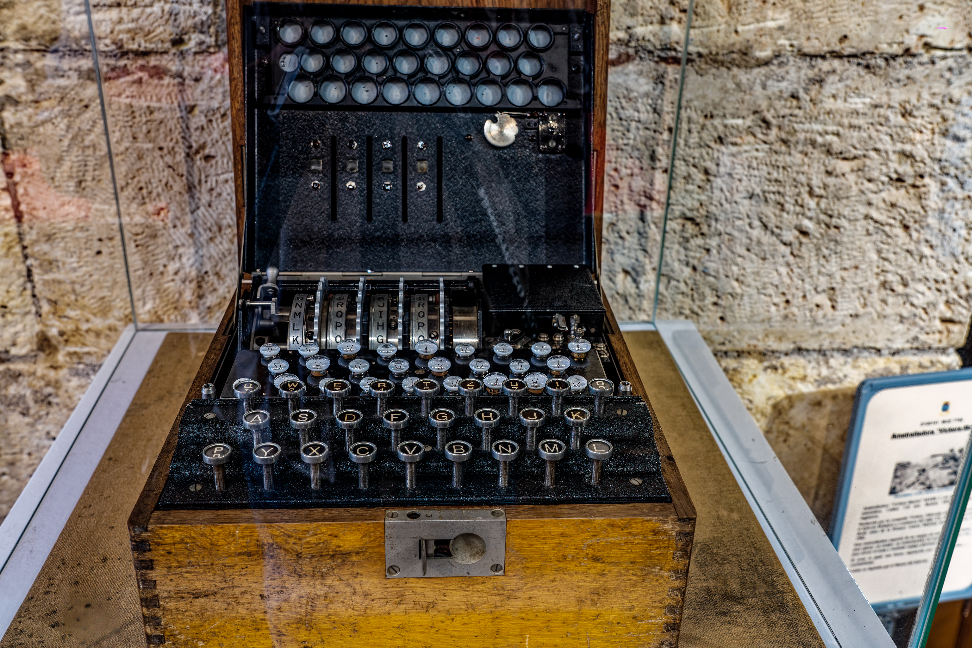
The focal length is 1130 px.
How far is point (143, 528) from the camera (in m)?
0.555
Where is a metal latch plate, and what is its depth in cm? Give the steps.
Pixel: (444, 543)
Edges: (385, 544), (505, 541)
Size in the image = √((505 − 385)² + (544 − 541)²) = 120 px
True size ≈ 6.1 cm
Distance = focal length × true size ÷ size in the image = 1130 × 6.1 ÷ 120 = 57.4 cm
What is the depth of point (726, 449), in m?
0.831
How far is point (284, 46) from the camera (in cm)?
81.0
